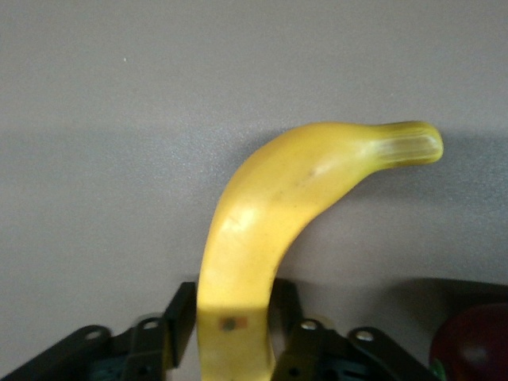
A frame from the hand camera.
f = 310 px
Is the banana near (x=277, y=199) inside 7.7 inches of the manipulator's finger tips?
yes
